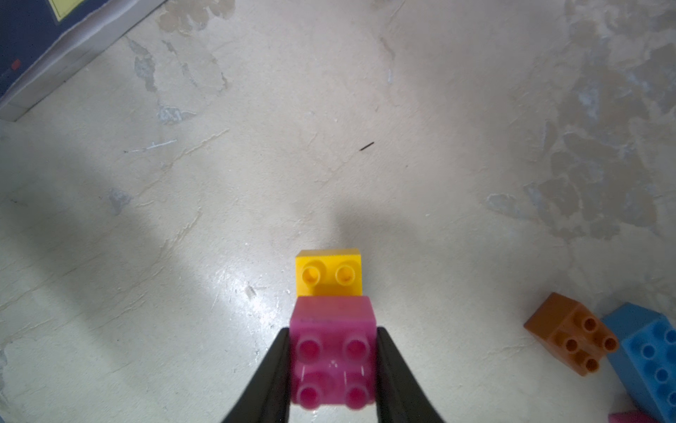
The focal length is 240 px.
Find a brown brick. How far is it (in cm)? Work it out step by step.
Position in the image: (571, 334)
Endpoints: (553, 354), (592, 313)
Apparent size = √((592 − 553)² + (354 − 313)²) = 57 px
True size ≈ 3.3 cm
Distance from the camera = focal length × true size / apparent size = 240 × 3.3 / 57 = 13.9 cm
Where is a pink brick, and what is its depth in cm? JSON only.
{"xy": [333, 366], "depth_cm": 8.7}
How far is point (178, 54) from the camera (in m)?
0.18
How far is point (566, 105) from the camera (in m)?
0.17
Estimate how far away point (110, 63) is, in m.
0.18
